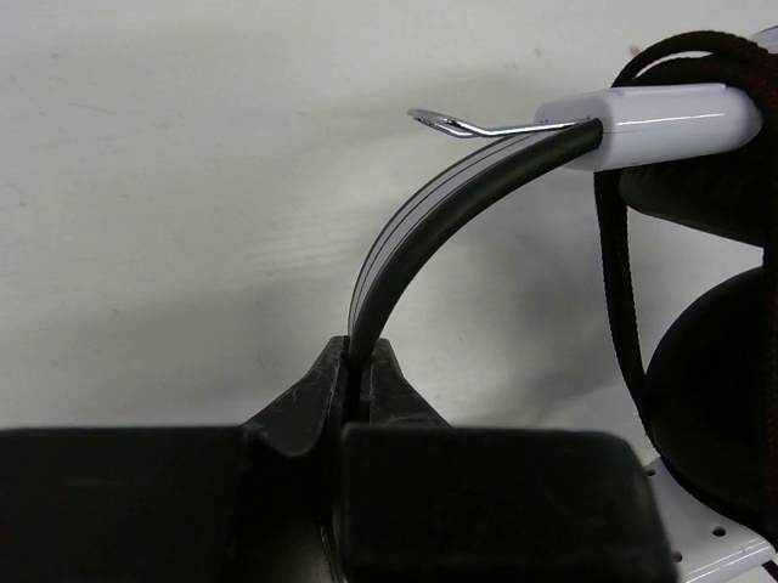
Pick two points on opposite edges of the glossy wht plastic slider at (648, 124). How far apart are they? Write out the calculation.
Physical size: about 1.7 cm
Edges: (643, 86), (654, 162)
Apparent size = sqrt((654 - 643)^2 + (162 - 86)^2) = 77 px
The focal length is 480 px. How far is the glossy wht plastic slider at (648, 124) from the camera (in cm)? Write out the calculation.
Depth = focal length * physical size / apparent size = 480 * 1.7 / 77 = 10.6 cm
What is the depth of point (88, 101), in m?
0.210
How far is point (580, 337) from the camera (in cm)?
24.5
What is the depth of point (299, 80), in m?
0.223
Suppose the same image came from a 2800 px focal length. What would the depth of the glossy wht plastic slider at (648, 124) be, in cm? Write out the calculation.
Depth = focal length * physical size / apparent size = 2800 * 1.7 / 77 = 61.8 cm
